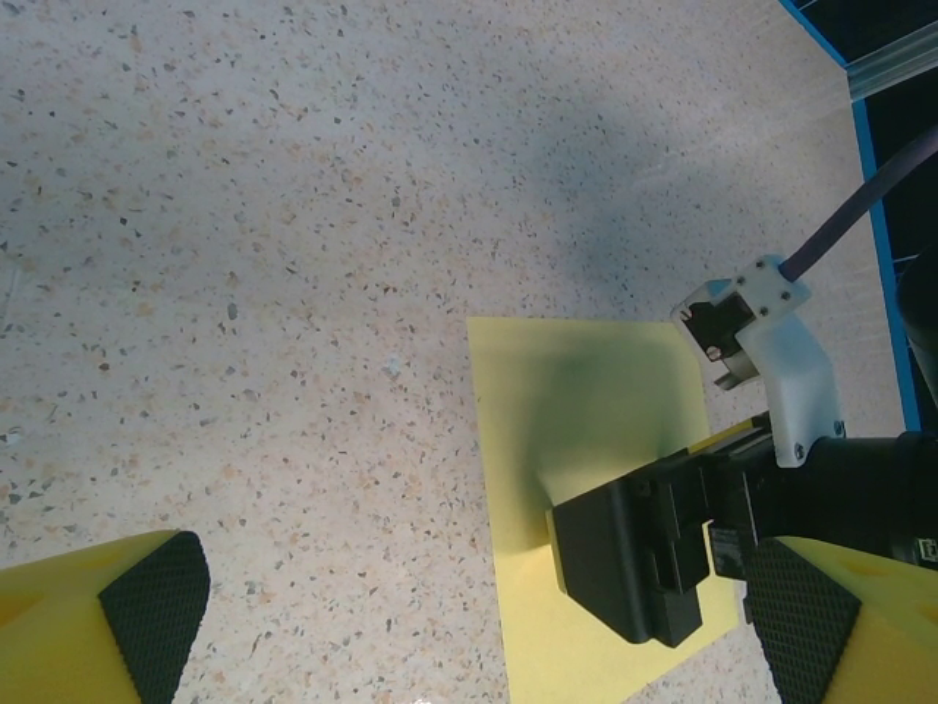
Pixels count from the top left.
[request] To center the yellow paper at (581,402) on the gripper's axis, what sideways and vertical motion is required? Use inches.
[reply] 2.1 to the right, then 3.3 down
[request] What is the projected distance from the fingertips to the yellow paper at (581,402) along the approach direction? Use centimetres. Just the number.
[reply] 18.3
